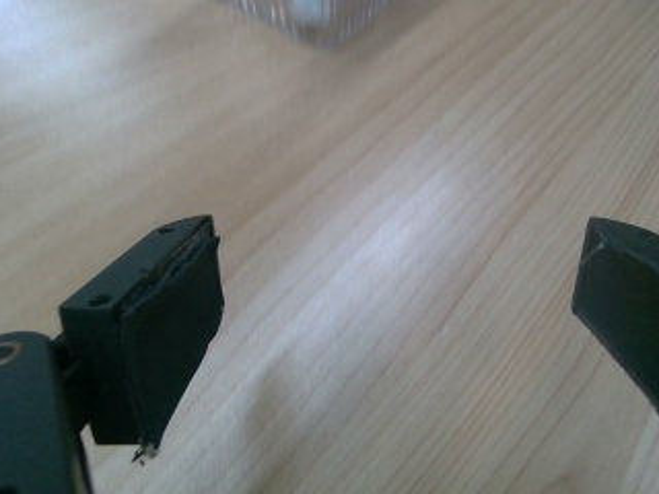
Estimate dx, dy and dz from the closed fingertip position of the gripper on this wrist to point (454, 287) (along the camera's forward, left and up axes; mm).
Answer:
(40, -23, -12)

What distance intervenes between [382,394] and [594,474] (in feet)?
0.214

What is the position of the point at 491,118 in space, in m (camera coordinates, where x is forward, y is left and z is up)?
(0.187, -0.070, 0.056)

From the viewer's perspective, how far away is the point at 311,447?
0.128 metres

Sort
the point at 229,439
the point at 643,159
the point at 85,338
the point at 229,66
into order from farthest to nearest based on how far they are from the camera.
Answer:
the point at 229,66
the point at 643,159
the point at 229,439
the point at 85,338

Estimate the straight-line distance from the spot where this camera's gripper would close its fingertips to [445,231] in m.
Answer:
0.056

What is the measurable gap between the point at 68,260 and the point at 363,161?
0.110m

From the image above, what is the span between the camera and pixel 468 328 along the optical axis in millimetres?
143

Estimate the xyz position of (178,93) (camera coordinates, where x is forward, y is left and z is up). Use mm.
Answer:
(196, 64, 65)

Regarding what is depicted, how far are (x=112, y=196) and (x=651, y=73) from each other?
0.245 metres

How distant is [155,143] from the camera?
0.183 m

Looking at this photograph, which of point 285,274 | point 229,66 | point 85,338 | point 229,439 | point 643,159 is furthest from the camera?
point 229,66

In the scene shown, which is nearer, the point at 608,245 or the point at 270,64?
the point at 608,245

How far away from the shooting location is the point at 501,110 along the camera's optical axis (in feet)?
0.621

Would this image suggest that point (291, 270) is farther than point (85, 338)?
Yes

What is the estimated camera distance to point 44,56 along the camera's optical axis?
209mm

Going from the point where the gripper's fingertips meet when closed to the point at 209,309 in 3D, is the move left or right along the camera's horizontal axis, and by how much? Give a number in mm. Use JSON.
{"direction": "left", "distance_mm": 46}

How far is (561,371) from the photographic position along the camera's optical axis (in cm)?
13.6

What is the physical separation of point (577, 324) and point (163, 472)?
134 mm

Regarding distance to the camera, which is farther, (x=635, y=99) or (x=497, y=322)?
(x=635, y=99)

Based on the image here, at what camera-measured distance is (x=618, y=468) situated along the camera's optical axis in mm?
122

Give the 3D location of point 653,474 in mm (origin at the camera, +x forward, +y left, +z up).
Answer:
(121, -94, -66)

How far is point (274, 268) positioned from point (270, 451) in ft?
0.189

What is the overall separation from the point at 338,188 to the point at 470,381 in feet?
0.275

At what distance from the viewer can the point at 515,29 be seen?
0.216 meters

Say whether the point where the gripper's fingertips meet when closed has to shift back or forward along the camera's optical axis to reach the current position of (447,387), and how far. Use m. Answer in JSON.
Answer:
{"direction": "forward", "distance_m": 0.025}

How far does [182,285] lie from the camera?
8.6cm
